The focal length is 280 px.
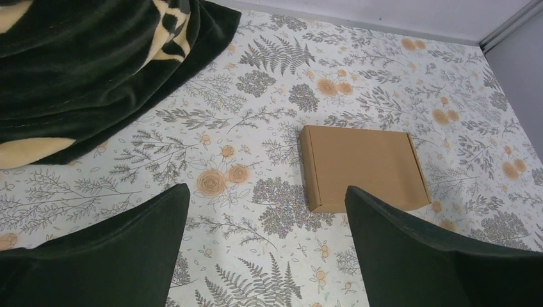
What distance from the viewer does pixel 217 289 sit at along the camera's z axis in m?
0.337

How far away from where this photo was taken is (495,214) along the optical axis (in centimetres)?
51.2

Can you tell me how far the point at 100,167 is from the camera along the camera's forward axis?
35.7 centimetres

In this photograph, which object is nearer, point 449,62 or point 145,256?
point 145,256

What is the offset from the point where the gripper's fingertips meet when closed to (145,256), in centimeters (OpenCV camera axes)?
(-4.3, 1.7, -5.2)

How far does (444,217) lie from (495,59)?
0.558m

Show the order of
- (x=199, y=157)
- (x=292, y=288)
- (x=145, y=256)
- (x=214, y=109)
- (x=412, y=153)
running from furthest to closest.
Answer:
(x=412, y=153), (x=214, y=109), (x=199, y=157), (x=292, y=288), (x=145, y=256)

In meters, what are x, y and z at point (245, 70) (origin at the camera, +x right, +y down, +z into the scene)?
(-0.049, -0.154, 0.489)

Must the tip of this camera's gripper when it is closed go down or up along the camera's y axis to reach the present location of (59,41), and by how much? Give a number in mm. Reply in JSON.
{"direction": "up", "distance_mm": 140}

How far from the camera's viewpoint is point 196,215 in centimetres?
36.6

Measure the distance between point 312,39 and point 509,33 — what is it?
1.843ft

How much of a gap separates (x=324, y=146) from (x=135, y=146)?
0.275m

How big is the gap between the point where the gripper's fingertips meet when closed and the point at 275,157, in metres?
0.286

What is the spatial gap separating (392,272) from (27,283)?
98 mm

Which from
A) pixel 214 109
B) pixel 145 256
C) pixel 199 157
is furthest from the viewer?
pixel 214 109

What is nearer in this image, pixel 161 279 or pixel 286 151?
pixel 161 279

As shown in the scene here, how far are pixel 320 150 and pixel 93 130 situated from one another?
1.035ft

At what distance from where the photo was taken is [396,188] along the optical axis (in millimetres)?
433

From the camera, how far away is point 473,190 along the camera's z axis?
520 millimetres

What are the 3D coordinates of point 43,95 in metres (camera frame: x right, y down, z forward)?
(-0.257, -0.068, 0.306)

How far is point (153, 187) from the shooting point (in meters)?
0.366

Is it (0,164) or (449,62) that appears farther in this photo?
(449,62)

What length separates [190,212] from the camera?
0.366 m

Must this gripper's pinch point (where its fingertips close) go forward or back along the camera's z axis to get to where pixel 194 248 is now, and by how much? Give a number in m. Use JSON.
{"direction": "forward", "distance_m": 0.200}

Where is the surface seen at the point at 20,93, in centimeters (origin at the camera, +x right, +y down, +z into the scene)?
(-27.2, -6.8, 29.4)

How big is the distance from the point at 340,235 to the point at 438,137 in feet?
1.039

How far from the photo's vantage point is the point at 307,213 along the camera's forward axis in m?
0.410
